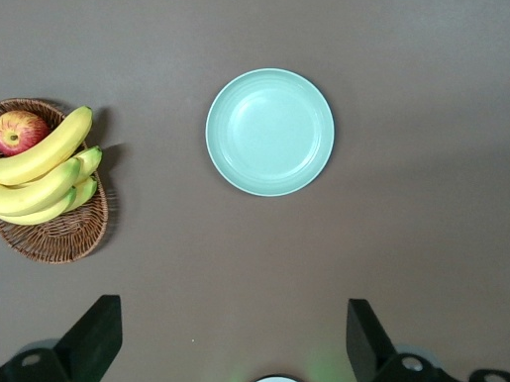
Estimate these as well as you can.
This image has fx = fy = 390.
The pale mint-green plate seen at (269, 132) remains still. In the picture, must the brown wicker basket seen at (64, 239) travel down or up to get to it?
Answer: Up.
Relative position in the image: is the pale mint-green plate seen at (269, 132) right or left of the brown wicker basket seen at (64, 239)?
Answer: Right.
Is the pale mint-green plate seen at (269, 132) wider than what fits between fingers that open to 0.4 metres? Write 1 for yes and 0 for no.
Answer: 0
